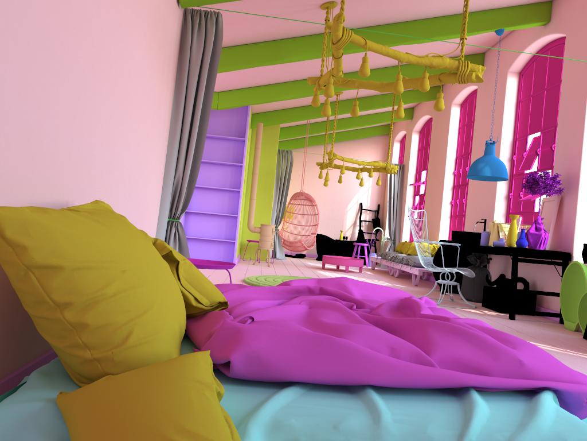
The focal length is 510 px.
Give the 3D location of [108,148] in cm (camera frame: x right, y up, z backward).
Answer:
(-107, 45, -294)

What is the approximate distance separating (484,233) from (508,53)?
3025mm

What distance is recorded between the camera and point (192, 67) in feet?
15.5

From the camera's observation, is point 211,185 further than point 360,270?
No

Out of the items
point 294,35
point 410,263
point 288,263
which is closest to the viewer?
point 294,35

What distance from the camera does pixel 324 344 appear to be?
1.79 m

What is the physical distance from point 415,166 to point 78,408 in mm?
12162

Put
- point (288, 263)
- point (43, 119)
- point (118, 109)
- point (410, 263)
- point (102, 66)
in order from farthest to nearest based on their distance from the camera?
point (288, 263)
point (410, 263)
point (118, 109)
point (102, 66)
point (43, 119)

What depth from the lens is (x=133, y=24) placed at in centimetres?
321

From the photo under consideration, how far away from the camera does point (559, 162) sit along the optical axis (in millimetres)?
6228

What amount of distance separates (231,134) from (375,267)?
566cm

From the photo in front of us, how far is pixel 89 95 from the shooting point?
2.55 metres

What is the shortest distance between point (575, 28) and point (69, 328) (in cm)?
675

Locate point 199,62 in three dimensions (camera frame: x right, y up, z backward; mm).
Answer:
(-875, 1519, -4716)

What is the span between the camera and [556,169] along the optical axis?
6275mm

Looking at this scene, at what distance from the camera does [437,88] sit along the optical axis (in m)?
10.8

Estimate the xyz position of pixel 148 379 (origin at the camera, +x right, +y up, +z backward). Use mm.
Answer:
(-392, -412, -1373)

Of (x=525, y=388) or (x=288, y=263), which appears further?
(x=288, y=263)

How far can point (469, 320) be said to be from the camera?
254cm

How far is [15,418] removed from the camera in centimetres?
144

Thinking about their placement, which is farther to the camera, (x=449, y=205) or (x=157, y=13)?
(x=449, y=205)

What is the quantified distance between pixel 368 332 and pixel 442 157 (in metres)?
9.05

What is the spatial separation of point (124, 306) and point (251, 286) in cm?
147
